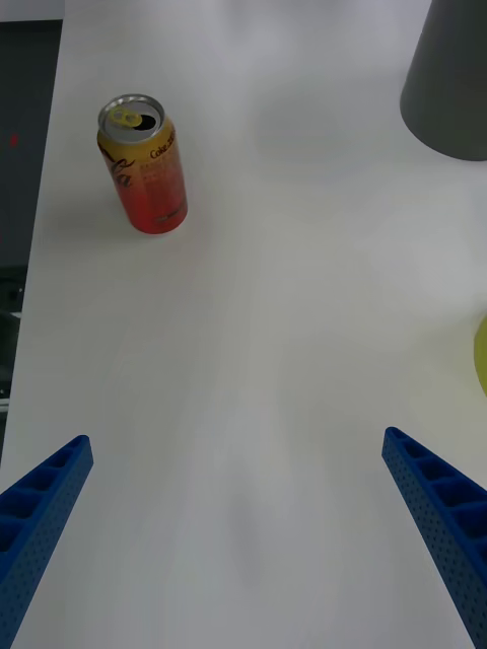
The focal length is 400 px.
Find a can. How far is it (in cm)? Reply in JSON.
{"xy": [145, 167], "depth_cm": 33.0}
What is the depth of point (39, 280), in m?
0.40
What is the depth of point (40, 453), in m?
0.34
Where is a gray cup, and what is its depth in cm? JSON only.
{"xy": [450, 82], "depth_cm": 40.8}
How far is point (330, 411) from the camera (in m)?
0.36
